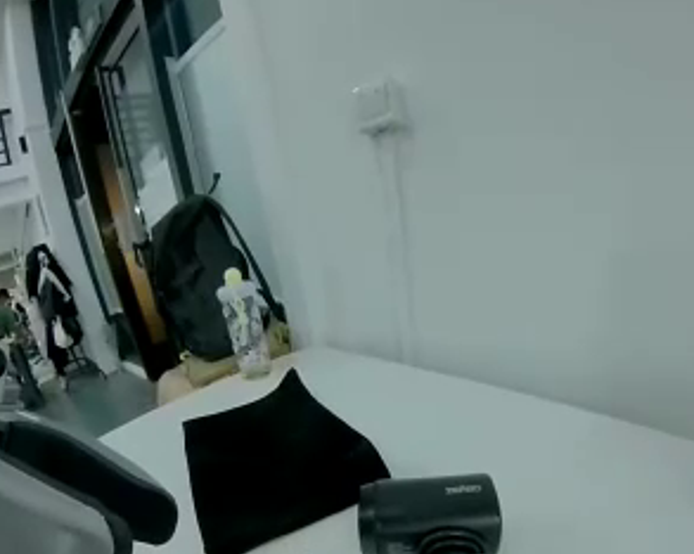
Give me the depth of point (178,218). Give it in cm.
The camera is 84.7 centimeters from point (178,218).

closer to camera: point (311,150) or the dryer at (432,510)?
The dryer at (432,510).

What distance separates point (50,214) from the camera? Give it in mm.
3179 millimeters, roughly.

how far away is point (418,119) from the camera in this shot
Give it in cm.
It's roughly 67.8 centimeters from the lens.

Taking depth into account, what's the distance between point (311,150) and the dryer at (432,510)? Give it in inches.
That's roughly 31.0 inches.

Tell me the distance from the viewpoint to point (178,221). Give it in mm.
846 millimeters or so.

